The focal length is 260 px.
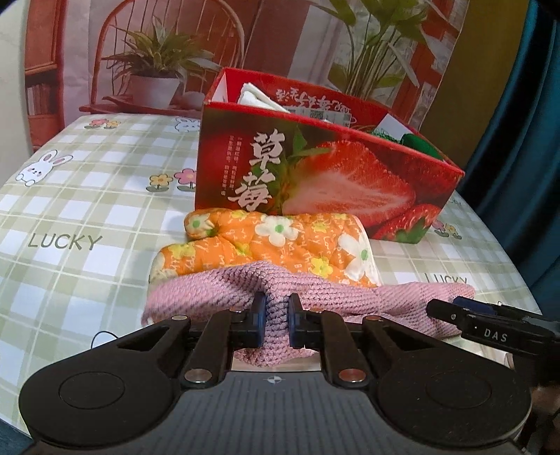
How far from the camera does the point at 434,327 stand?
0.226m

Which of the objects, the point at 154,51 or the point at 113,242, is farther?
the point at 154,51

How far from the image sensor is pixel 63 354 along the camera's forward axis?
156mm

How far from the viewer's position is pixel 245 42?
48.7 centimetres

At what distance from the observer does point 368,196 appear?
0.943 feet

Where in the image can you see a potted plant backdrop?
[153, 81]

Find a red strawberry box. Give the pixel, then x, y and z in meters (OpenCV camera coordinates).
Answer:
(325, 174), at (0.052, -0.063, 0.261)

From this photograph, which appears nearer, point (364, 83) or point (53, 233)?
point (53, 233)

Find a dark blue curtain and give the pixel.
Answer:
(525,139)

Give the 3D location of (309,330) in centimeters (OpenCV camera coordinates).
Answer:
(1.4, 3.7, 9.7)

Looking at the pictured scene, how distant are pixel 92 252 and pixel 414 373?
29.4 centimetres

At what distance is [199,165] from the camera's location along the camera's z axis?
0.243m

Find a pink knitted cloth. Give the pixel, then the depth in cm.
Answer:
(217, 290), 14.6 cm

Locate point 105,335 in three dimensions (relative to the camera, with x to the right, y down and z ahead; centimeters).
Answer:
(-14.8, 8.7, 18.4)

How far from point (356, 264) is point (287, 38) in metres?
0.538

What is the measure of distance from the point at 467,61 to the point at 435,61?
0.143 metres

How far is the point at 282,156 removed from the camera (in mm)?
241

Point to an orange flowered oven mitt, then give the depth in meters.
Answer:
[273,245], 0.263 meters

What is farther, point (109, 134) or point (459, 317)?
point (109, 134)

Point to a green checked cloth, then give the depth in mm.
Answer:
(87, 209), 267 mm

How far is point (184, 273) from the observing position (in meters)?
0.224

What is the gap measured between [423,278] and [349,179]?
0.613 ft

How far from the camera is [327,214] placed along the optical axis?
0.974ft
